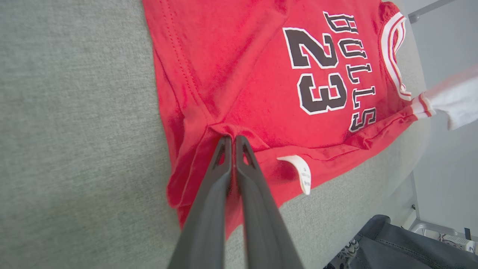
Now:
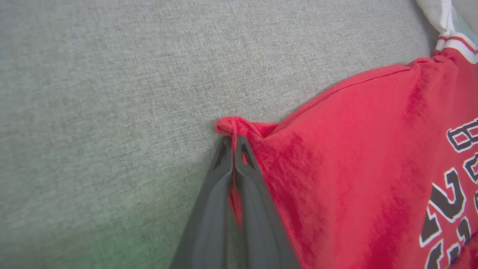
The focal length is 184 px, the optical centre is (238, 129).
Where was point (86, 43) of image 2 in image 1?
out of view
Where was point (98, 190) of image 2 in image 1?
[55, 13]
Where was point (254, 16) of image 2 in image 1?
out of view
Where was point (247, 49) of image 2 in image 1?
out of view
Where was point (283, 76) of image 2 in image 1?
out of view
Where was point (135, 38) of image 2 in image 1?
out of view
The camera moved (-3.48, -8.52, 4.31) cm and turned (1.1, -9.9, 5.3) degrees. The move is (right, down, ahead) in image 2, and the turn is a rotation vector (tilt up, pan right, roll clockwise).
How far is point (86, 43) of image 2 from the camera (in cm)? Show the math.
In image 1: out of view, so can't triangulate
Depth by eye ≈ 8.8 cm
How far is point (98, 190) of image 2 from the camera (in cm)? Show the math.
In image 1: (55, 13)
Lens distortion: too large to triangulate
Depth by eye ≈ 7.9 cm
